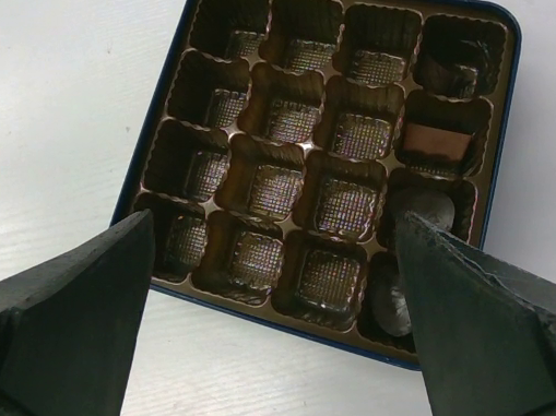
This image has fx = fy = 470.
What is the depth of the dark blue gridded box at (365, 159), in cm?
24.4
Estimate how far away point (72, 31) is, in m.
0.355
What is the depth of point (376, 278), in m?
0.244
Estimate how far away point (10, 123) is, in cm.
34.6
